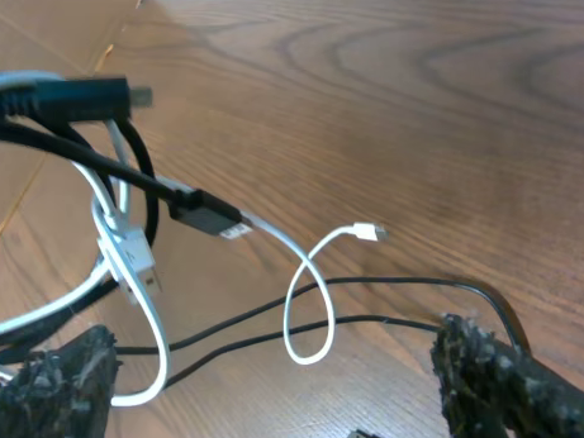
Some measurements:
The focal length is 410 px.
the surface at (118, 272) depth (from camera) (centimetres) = 12
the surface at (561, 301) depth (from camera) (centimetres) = 27
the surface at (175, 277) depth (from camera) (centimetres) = 47
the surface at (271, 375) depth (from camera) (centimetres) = 36
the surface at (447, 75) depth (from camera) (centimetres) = 37
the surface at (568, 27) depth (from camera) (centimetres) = 33
